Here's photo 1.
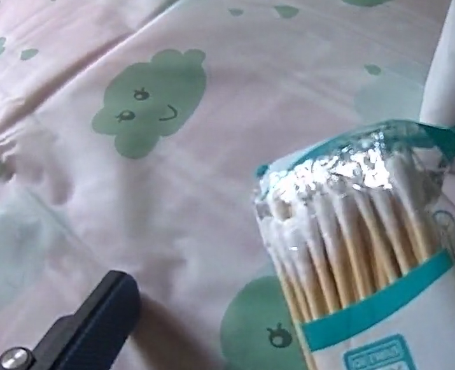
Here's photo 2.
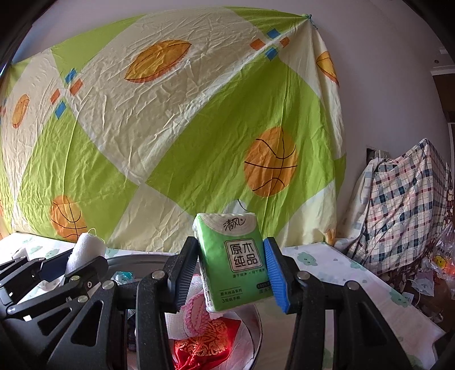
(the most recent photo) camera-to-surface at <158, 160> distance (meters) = 0.339
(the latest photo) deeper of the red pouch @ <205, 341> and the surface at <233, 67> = surface at <233, 67>
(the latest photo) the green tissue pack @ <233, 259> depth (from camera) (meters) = 0.103
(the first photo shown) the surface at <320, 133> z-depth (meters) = 0.154
